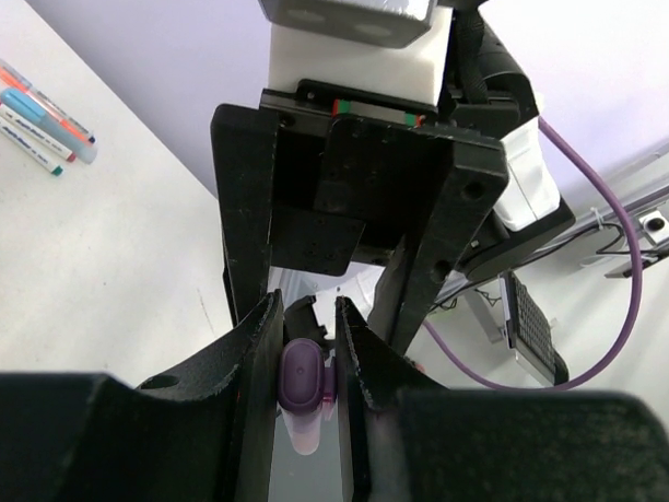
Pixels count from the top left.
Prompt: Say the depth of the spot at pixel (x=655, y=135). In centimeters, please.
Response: 76.0 centimetres

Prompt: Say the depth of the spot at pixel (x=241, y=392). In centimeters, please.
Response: 6.9 centimetres

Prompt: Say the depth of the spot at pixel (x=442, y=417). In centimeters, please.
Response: 3.4 centimetres

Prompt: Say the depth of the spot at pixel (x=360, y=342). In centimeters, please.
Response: 10.3 centimetres

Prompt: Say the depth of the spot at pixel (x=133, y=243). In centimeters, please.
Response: 56.5 centimetres

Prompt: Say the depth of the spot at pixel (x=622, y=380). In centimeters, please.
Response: 121.1 centimetres

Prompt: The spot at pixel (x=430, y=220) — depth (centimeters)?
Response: 14.7 centimetres

